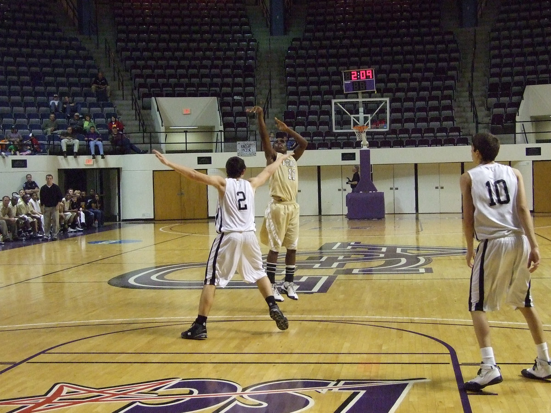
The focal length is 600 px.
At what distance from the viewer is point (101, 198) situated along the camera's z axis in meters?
24.1

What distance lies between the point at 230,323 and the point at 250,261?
33.3 inches

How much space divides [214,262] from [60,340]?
1.56 metres

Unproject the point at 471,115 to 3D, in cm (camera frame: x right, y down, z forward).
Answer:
(826, -382, 2545)

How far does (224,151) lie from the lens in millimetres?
24812

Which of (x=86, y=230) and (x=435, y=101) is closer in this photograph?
(x=86, y=230)

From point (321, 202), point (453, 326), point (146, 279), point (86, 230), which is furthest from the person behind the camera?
point (321, 202)

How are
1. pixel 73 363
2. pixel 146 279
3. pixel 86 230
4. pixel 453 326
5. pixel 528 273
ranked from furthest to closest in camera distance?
1. pixel 86 230
2. pixel 146 279
3. pixel 453 326
4. pixel 73 363
5. pixel 528 273

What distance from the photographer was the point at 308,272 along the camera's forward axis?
9.19 meters

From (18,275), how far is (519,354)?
309 inches

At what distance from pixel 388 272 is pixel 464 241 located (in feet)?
13.8

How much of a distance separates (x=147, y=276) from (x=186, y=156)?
15063mm

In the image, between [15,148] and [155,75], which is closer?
[15,148]

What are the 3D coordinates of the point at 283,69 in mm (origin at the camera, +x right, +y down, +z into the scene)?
(401, -6452, 28562)

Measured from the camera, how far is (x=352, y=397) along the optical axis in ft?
12.2

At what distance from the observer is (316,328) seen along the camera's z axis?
18.3 feet

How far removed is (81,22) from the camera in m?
29.6

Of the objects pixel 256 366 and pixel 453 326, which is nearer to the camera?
pixel 256 366

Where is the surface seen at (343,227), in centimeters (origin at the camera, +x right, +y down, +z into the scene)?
(200, 61, 1773)

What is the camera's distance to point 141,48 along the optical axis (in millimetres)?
27969

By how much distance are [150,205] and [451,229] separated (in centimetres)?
1256

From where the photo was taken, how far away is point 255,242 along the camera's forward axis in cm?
550

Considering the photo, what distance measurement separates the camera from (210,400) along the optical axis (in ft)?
12.2
